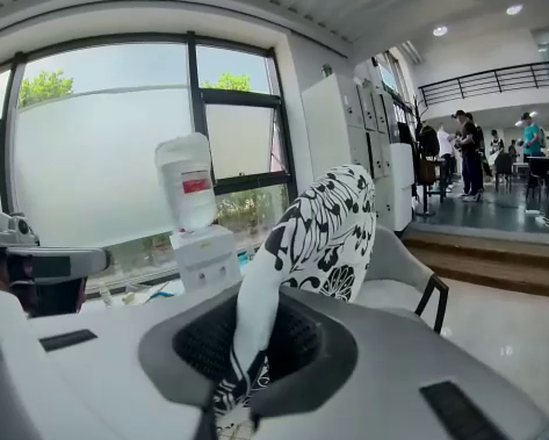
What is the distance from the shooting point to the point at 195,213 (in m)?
0.79

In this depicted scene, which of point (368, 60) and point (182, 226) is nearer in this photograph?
point (182, 226)

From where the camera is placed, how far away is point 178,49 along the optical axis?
3.245 ft

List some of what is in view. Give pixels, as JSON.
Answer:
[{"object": "cushion", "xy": [324, 228]}]

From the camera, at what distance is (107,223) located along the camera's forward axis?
3.306 ft

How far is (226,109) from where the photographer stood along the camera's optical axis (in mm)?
1387

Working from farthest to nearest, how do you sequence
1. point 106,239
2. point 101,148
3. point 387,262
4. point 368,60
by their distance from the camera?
point 368,60 > point 106,239 > point 101,148 > point 387,262

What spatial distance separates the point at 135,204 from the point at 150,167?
316 mm

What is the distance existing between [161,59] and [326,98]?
1.47 meters

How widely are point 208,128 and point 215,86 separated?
431mm

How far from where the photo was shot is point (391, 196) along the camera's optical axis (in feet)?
5.62

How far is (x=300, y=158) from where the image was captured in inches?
65.21

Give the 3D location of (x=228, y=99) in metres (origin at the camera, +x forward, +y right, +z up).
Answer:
(1.305, -0.401, 1.073)

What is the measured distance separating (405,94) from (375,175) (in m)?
5.59

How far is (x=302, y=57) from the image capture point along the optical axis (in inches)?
54.02

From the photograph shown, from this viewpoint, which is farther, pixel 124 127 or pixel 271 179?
pixel 271 179

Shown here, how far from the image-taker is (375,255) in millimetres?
797

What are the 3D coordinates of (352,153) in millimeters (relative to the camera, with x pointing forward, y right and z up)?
(1241, 607, 493)
